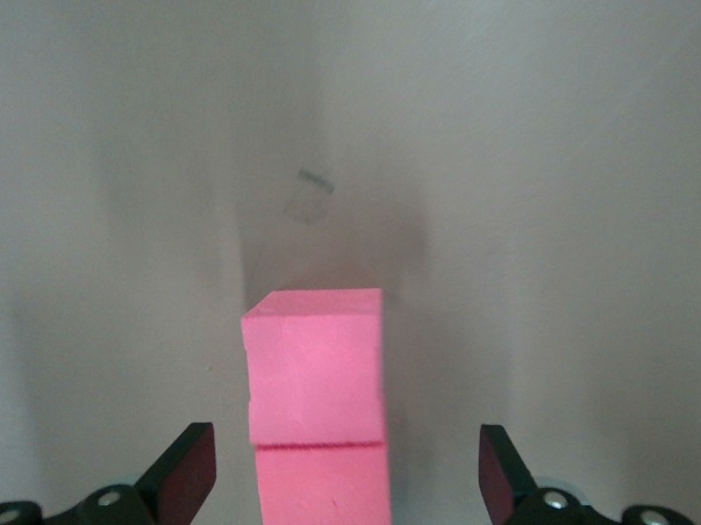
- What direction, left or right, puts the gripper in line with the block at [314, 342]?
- Left.
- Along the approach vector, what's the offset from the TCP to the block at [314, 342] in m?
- Around 0.01 metres.
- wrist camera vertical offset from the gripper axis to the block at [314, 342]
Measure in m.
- 0.04 metres up.
